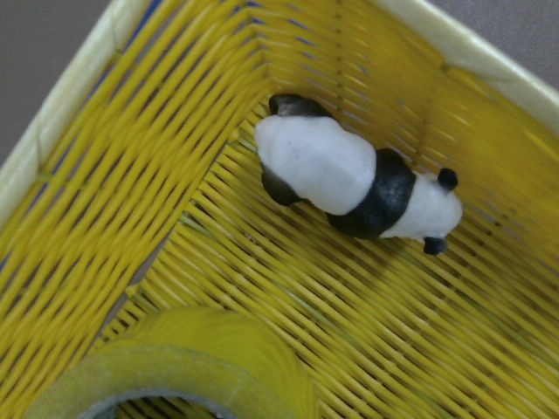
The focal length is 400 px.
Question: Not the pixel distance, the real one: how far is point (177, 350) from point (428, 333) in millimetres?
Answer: 104mm.

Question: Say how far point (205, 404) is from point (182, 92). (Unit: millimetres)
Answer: 108mm.

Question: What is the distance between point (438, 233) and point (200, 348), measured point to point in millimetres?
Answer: 95mm.

